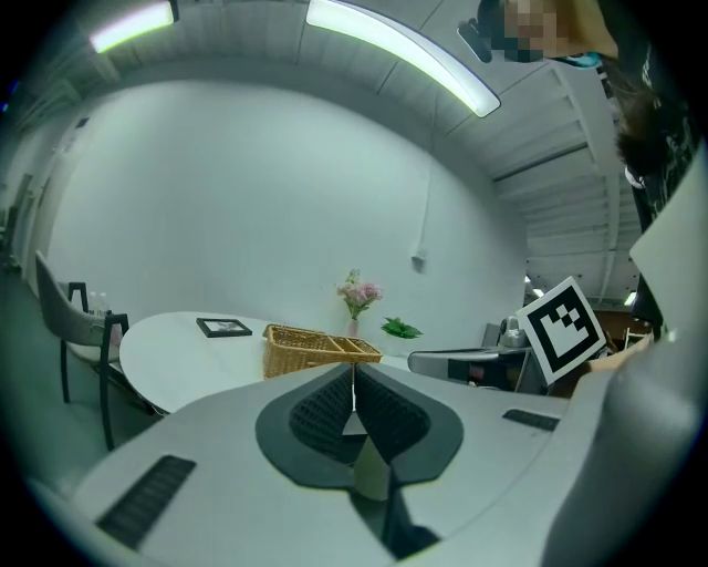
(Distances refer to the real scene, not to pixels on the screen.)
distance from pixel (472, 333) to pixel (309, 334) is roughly 1529mm
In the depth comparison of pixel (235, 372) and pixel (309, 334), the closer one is pixel (235, 372).
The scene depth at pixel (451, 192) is 1211mm.
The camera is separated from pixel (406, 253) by 1047mm.
